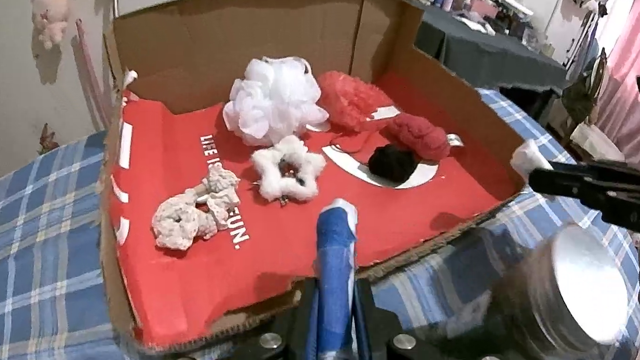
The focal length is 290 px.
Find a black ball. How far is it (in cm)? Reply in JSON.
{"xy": [391, 165], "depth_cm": 25.0}
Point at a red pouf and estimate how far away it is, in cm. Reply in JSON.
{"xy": [351, 100], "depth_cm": 27.7}
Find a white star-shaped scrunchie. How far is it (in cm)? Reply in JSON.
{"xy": [288, 175], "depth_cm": 24.2}
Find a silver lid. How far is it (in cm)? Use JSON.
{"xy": [569, 291], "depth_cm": 7.6}
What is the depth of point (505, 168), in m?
0.27
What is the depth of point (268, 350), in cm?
7.5
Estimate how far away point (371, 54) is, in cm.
34.7
